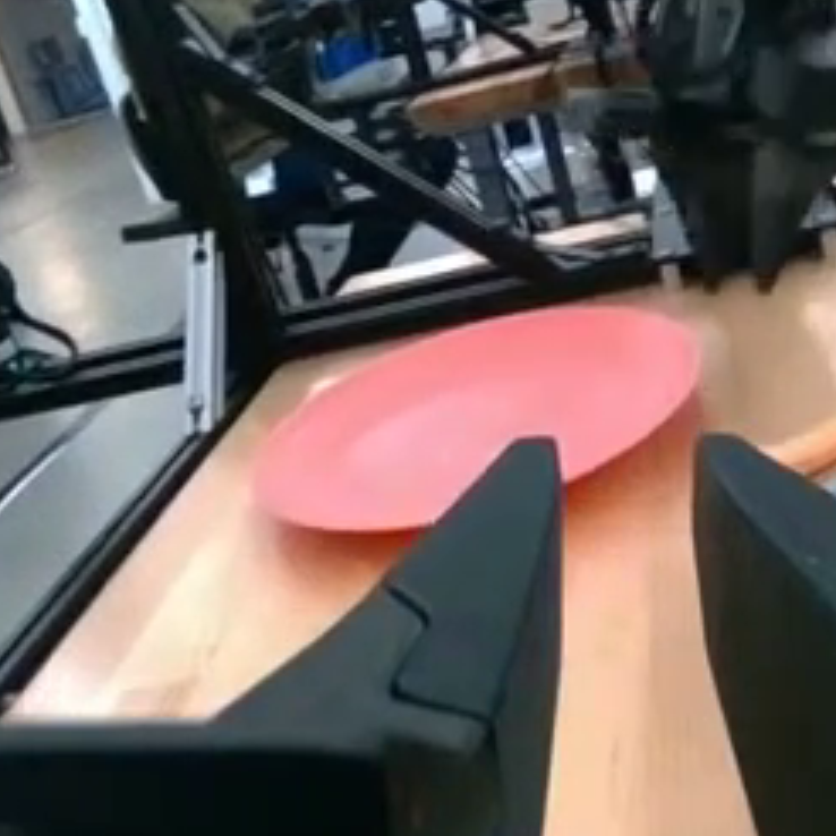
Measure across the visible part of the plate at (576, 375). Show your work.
Real size ≈ 24.8 cm
Edge pixels: (255, 484), (698, 349)
Size in the image = √((698 - 255)² + (484 - 349)²) = 463 px
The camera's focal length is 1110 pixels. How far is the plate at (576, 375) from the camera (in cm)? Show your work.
Distance = focal length · real size / size in the image = 1110 · 24.8 / 463 = 59.5 cm
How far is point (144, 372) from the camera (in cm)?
83.4
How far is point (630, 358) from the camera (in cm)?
63.8
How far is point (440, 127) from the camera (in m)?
2.250
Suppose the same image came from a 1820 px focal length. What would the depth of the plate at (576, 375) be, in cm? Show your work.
Distance = focal length · real size / size in the image = 1820 · 24.8 / 463 = 97.5 cm
